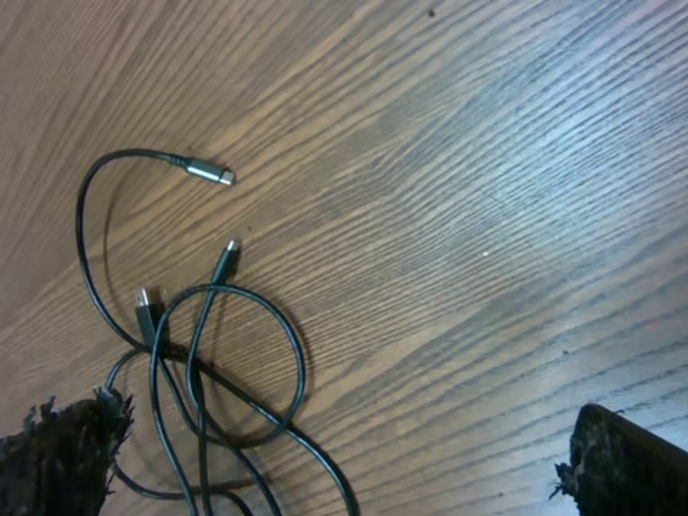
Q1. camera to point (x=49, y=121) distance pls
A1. approximately 0.390 metres

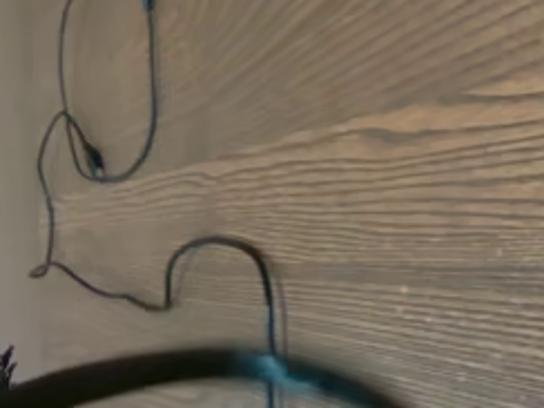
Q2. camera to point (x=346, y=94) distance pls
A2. approximately 0.371 metres

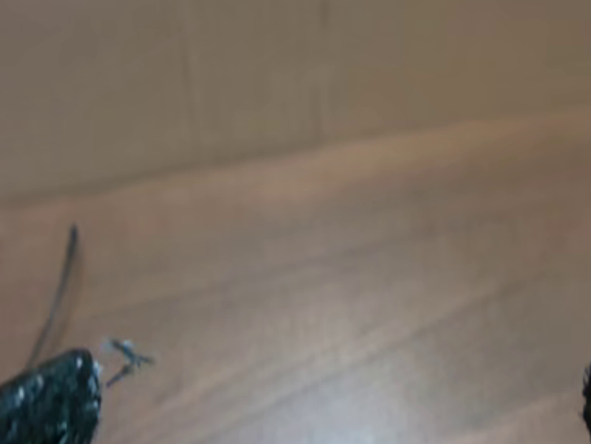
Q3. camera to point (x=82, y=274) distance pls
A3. approximately 0.533 metres

